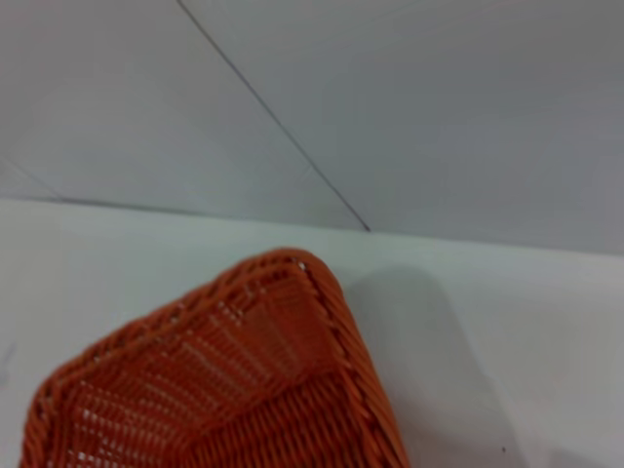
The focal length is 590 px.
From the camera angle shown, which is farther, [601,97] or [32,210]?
[32,210]

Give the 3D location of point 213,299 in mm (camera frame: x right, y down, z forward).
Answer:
(-66, 41, 372)

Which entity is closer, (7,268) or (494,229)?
(494,229)

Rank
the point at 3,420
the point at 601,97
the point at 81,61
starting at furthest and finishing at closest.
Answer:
the point at 3,420 > the point at 81,61 > the point at 601,97

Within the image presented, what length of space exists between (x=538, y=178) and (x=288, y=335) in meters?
0.184

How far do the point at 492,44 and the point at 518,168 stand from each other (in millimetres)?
91

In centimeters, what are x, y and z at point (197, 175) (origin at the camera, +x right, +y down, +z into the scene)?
(-9.5, -4.7, 46.2)

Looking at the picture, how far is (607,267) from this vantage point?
364 mm

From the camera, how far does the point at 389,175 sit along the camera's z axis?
0.362 m

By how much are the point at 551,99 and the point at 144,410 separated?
1.038ft

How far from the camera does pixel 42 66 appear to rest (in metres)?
0.382

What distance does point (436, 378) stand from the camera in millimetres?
375

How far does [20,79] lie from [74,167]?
0.433ft

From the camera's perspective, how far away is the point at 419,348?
390 mm

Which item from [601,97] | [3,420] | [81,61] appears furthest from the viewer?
[3,420]

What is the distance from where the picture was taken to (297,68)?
0.295 meters

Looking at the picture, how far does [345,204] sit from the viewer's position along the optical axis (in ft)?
1.382

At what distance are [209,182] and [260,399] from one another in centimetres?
17.3

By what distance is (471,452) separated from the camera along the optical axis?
34.5 cm

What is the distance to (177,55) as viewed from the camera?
321 mm

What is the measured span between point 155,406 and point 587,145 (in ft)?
1.021

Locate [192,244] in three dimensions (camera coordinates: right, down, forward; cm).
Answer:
(-11.1, 0.8, 52.1)
